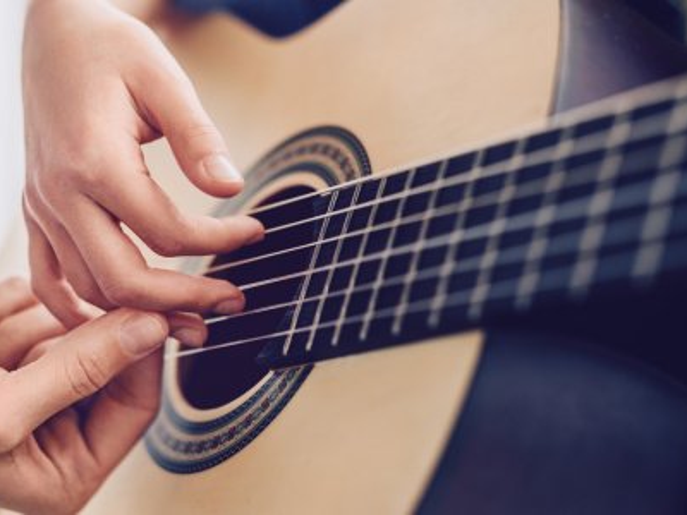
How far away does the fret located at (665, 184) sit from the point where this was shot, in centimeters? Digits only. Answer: 33
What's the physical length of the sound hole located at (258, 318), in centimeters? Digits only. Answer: 9
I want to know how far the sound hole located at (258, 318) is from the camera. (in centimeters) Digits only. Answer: 46
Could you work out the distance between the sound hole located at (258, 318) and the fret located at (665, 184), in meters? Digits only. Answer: 0.17
